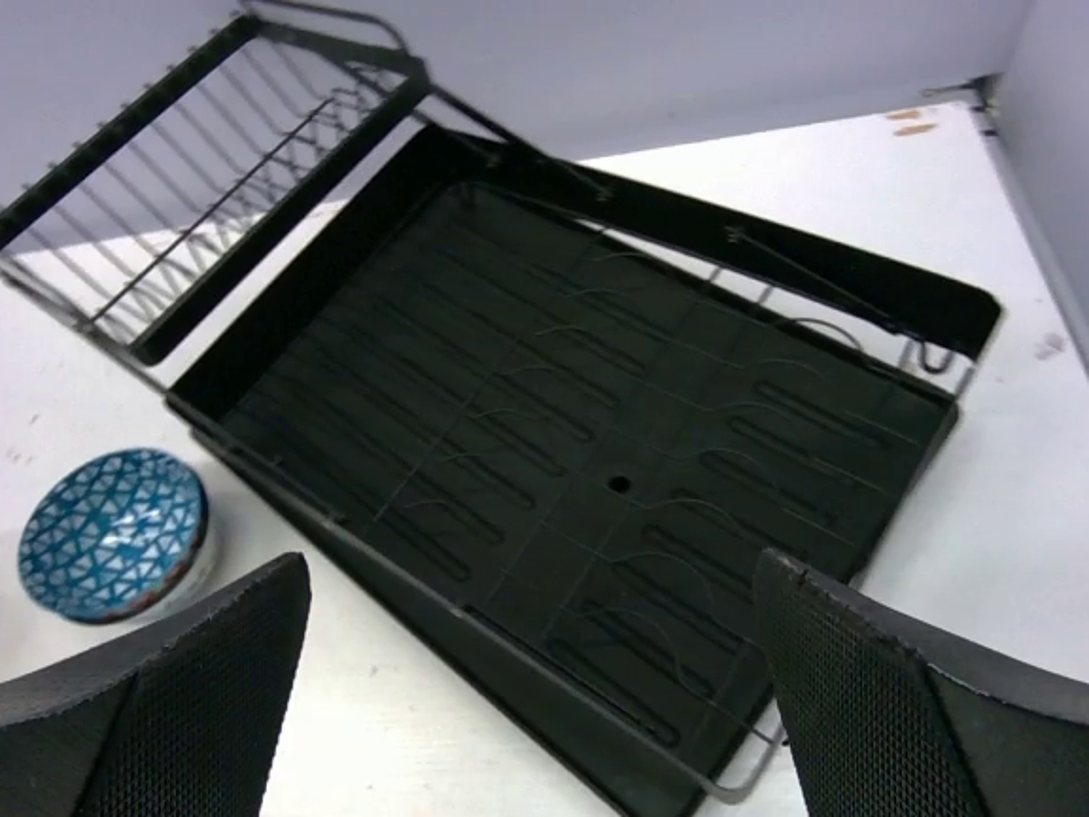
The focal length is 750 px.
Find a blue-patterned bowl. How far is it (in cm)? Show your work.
Pixel: (114, 547)
Edge pixels: (20, 547), (206, 525)
Size in pixels = √((206 − 20)² + (547 − 525)²) = 187 px
Actual size ≈ 12.2 cm
Distance = focal length × actual size ÷ size in pixels = 750 × 12.2 ÷ 187 = 48.9 cm
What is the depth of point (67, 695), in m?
0.081
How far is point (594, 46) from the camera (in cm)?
58.2
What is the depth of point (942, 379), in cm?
44.8
